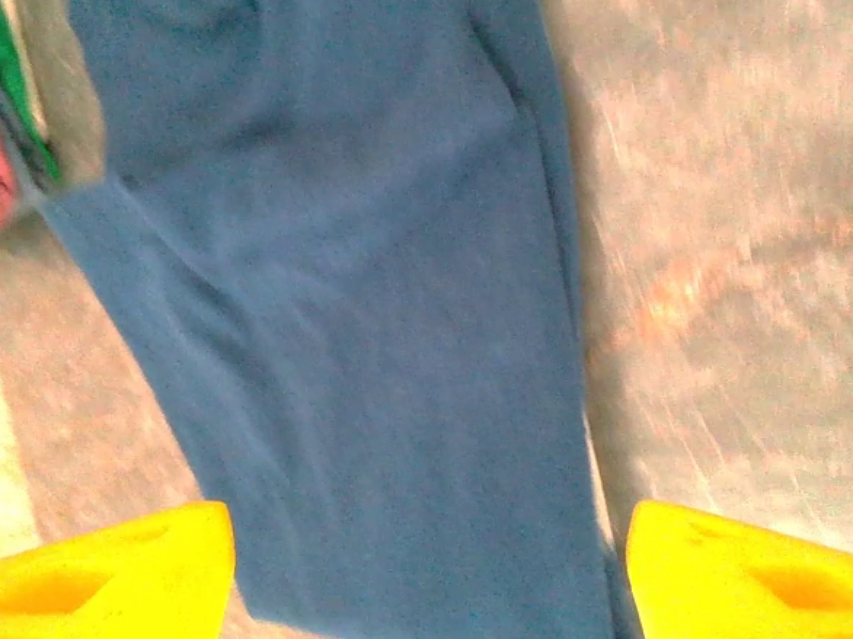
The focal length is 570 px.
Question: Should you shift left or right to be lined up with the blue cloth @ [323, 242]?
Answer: left

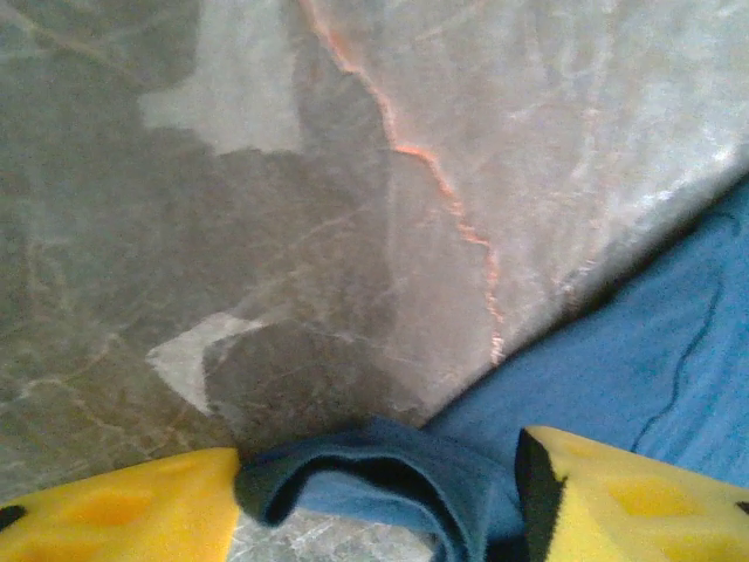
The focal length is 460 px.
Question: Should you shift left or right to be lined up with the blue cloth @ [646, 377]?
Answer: right

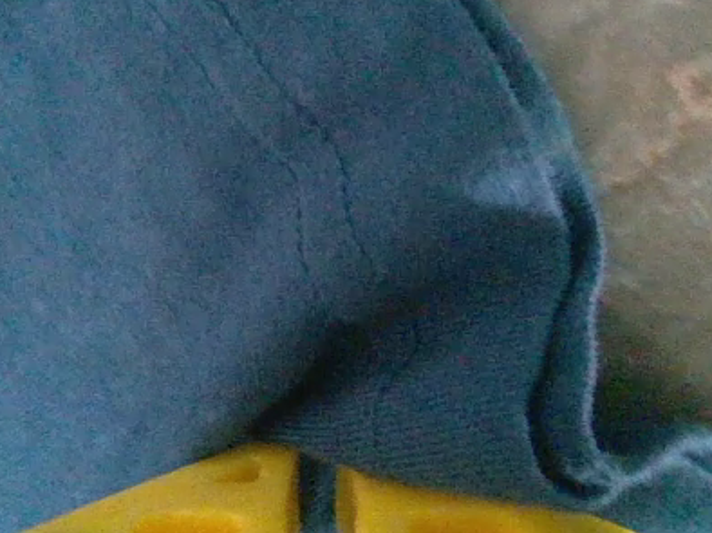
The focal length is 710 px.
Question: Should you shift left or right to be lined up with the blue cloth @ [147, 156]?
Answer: left

